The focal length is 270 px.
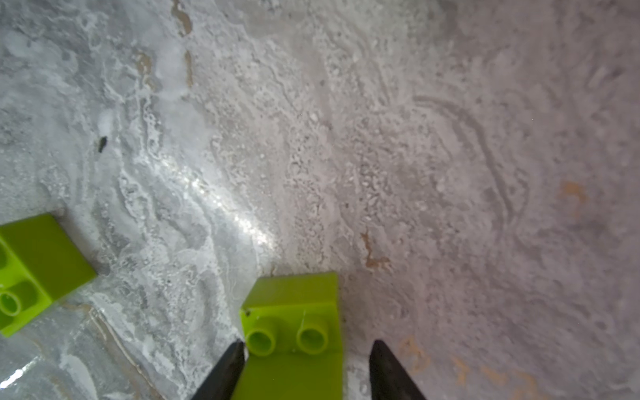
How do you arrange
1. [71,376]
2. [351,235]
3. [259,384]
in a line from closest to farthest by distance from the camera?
[259,384]
[351,235]
[71,376]

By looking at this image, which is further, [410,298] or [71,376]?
[71,376]

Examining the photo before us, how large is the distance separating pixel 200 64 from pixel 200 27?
0.034 ft

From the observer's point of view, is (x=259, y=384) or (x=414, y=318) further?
(x=414, y=318)

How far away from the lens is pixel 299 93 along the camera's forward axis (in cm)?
8.6

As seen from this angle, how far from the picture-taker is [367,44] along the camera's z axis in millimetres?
82

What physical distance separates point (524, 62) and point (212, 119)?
0.317 ft

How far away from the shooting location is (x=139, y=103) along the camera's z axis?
3.57 inches

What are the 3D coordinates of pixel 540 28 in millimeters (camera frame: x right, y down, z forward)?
(61, -44, 79)

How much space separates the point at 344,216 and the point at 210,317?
6.9 centimetres

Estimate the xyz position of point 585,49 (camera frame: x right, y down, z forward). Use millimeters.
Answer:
(73, -39, 79)

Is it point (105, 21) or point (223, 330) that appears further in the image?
point (223, 330)

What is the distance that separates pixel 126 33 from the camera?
86mm

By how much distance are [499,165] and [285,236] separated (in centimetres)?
7.3

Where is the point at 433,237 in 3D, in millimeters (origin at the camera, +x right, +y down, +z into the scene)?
(38, 12, 94)

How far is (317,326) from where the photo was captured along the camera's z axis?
77 millimetres

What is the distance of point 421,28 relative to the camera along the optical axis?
0.080 m

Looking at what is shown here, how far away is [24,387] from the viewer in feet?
0.417

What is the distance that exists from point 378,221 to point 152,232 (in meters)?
0.088

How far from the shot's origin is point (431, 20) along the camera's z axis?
80 mm

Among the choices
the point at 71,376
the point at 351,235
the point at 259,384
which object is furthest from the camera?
the point at 71,376

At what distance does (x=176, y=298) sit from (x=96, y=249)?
39 millimetres

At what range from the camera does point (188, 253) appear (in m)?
0.102
